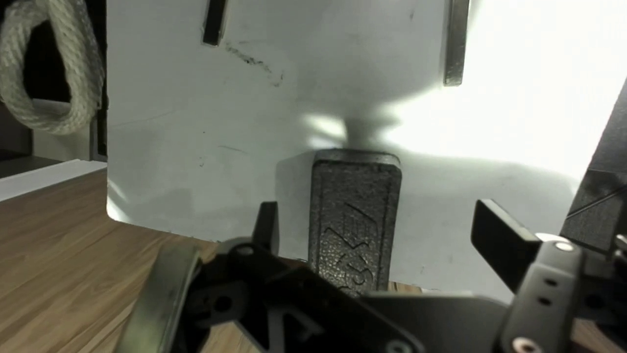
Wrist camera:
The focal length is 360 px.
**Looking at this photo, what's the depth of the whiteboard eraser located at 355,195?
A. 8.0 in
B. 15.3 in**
A

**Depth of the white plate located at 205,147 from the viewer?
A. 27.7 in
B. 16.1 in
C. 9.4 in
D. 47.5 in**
C

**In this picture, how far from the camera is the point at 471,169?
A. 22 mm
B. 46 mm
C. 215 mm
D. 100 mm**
C

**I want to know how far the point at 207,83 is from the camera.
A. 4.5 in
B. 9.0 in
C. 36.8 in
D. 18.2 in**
B

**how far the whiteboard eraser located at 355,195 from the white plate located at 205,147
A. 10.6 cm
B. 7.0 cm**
A

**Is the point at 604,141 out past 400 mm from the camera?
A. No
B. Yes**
A

